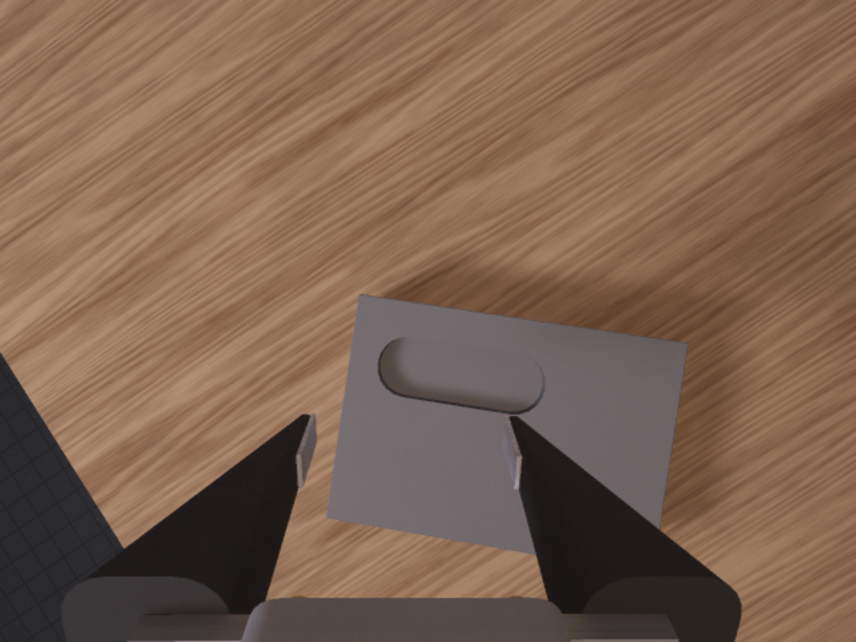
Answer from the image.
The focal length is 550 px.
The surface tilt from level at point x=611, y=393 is 0 degrees.
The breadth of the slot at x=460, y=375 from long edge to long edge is 2.7 centimetres.
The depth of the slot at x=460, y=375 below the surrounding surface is 0.8 centimetres.
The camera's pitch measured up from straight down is 4 degrees.
